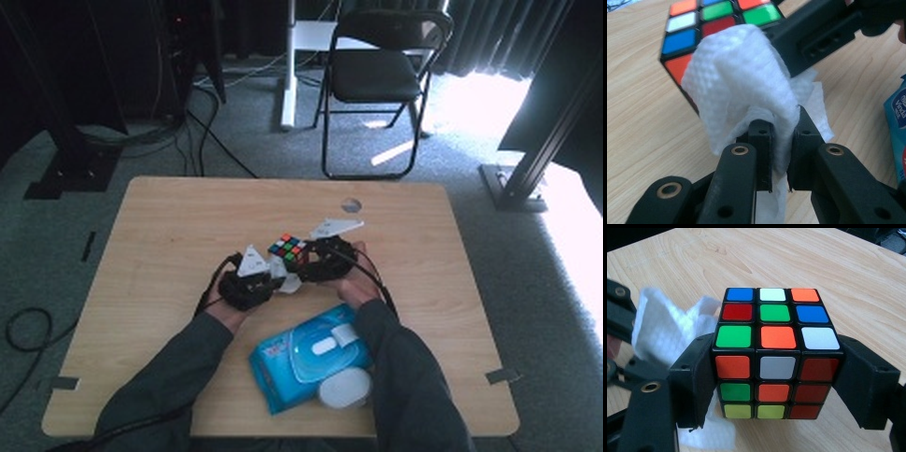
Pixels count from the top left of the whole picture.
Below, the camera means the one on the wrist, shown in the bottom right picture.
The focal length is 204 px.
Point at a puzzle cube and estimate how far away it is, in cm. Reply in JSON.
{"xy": [775, 350], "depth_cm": 7.5}
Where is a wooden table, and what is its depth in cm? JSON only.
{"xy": [884, 289], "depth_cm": 26.0}
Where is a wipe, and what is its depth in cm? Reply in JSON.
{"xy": [668, 326], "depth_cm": 10.5}
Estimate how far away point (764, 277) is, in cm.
29.3
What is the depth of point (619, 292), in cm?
11.4
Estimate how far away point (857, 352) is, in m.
0.073
